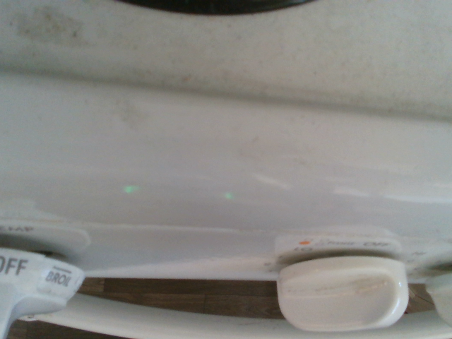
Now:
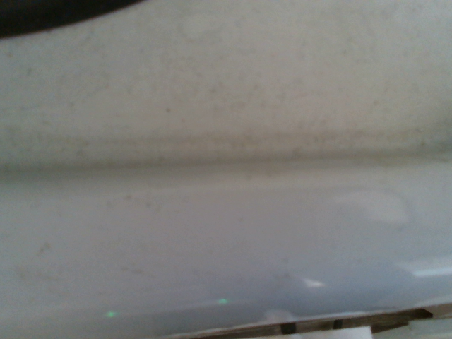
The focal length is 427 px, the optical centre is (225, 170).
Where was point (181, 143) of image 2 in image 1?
[320, 94]
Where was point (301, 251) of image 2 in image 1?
[397, 166]
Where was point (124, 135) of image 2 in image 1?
[287, 85]
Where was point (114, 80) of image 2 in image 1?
[285, 50]
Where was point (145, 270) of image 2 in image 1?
[306, 163]
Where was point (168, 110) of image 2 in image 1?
[315, 73]
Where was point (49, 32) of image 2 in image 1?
[253, 15]
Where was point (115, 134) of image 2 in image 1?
[282, 84]
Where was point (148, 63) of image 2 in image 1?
[307, 42]
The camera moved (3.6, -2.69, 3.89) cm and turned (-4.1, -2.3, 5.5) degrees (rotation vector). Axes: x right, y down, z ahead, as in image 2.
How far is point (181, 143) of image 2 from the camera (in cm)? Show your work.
In image 1: (320, 94)
Lens distortion: small
Corrected for the turn = (320, 94) rotated by (4.1, 2.3, -5.5) degrees = (330, 51)
Shift in x = 330 − 181 = 149 px
Pixels from centre = 330 − 225 = 105 px
Depth = (focal length × move right − pixels from centre × move ahead) / shift = (427 × 3.6 − 105 × 3.89) / 149 = (1537.2 − 408.45) / 149 = 1128.75 / 149 = 7.6 cm
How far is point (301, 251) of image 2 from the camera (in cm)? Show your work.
In image 1: (397, 166)
Lens distortion: small
Corrected for the turn = (397, 166) rotated by (4.1, 2.3, -5.5) degrees = (415, 117)
Shift in y = 117 − 251 = -134 px
Pixels from centre = 117 − 170 = -53 px
Depth = (focal length × move down − pixels from centre × move ahead) / shift = (427 × (-2.69) − (-53) × 3.89) / (-134) = (-1148.63 − (-206.17)) / (-134) = -942.46 / (-134) = 7.0 cm
